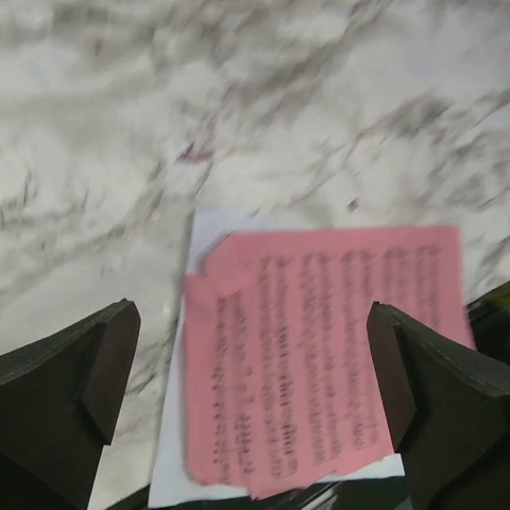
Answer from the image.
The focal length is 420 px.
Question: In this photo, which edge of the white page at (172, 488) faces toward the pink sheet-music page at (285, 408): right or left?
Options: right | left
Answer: right

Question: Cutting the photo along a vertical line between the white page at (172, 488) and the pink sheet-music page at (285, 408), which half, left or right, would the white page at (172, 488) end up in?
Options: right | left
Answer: left

